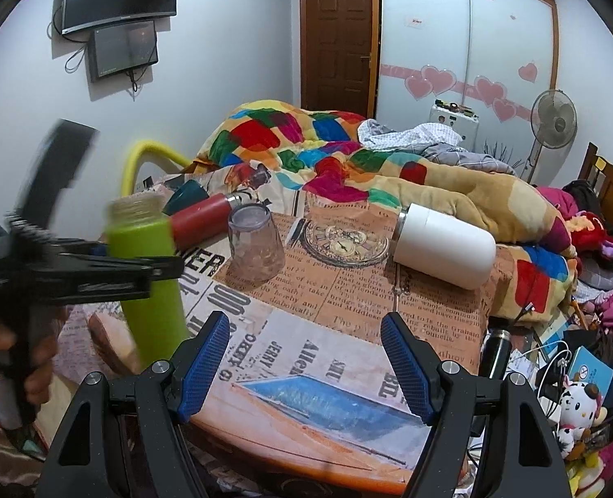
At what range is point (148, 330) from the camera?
0.176 metres

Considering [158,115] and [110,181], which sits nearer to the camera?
[110,181]

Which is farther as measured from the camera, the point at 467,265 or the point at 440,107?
the point at 440,107

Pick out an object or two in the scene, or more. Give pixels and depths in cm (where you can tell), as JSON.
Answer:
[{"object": "clear glass", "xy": [255, 246]}, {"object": "table", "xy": [351, 309], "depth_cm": 29.6}, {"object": "red bottle", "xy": [200, 221], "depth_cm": 36.9}]

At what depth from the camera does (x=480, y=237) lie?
10.29 inches

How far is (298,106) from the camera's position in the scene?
265.5 cm

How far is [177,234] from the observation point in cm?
35.1

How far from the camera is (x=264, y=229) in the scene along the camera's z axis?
297mm

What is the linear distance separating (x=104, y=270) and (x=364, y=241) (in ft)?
1.113

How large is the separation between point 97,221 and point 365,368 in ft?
4.648

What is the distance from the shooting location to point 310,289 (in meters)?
0.320

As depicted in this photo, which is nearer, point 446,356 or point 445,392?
point 445,392

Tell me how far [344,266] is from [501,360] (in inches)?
14.11

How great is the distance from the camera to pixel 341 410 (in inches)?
8.28

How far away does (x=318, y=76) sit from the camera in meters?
2.336

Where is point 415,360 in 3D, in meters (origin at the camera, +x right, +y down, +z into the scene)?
(0.040, 0.041, 0.081)

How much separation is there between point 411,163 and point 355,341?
0.639m

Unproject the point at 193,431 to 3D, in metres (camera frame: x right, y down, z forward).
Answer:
(-0.123, 0.199, 0.201)
